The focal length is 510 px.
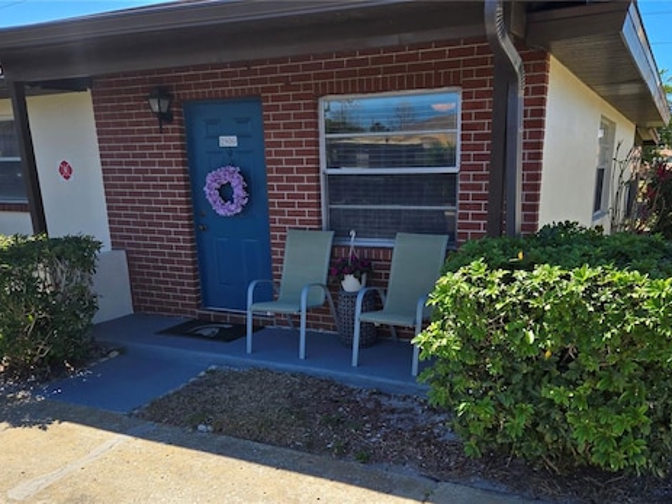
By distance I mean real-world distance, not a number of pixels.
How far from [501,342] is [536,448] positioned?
57 cm

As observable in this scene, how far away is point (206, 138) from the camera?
4.96m

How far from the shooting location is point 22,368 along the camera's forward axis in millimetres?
4252

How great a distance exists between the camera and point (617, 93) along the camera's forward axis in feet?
18.9

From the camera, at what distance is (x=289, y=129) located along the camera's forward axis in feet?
14.7

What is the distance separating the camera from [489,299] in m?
2.32

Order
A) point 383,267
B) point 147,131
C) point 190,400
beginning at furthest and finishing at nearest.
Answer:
point 147,131
point 383,267
point 190,400

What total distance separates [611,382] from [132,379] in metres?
3.47

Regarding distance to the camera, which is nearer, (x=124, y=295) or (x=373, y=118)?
(x=373, y=118)

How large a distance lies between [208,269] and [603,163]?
570cm

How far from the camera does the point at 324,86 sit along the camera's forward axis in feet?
14.1

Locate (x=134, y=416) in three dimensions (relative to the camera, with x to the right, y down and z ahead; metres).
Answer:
(-1.35, 1.11, 3.51)

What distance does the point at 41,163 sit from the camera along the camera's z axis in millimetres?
5949

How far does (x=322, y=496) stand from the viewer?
8.27 feet

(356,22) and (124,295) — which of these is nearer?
(356,22)

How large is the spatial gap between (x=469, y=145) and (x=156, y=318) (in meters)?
3.59

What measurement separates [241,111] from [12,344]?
2.66m

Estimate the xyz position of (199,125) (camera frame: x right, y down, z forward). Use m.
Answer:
(-1.30, -1.21, 4.97)

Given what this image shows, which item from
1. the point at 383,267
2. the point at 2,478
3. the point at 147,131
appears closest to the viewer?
the point at 2,478

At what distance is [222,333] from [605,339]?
358 centimetres

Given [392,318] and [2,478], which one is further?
[392,318]

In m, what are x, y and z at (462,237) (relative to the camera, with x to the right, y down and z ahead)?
(1.02, -0.12, 4.04)

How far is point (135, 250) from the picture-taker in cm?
551
